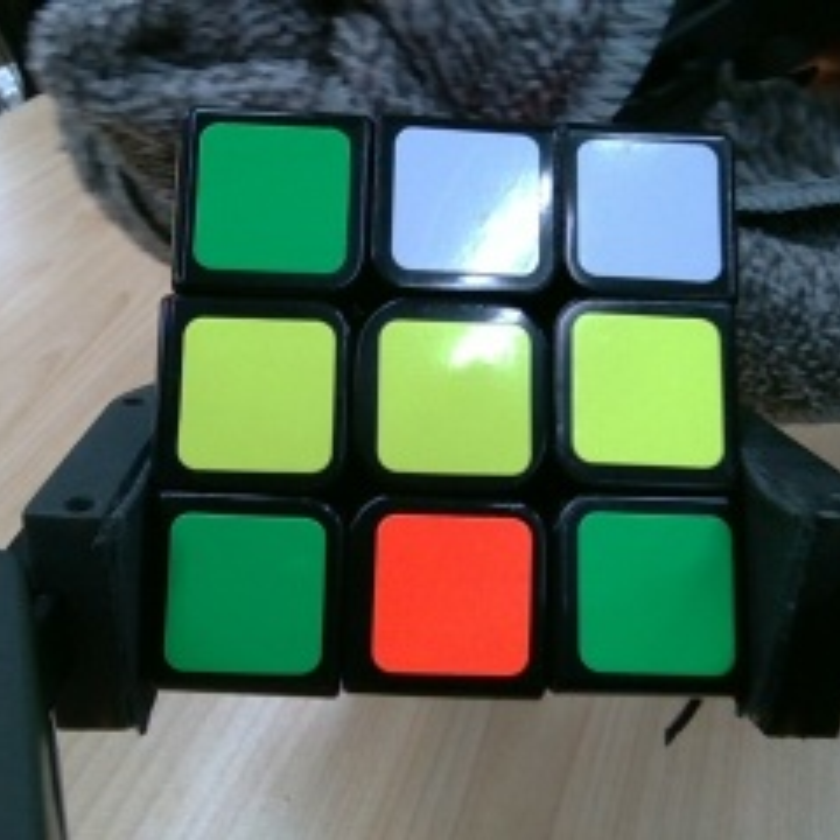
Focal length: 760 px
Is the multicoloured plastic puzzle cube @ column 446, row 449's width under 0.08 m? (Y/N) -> Y
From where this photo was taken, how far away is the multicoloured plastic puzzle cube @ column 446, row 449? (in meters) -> 0.081 m from the camera.
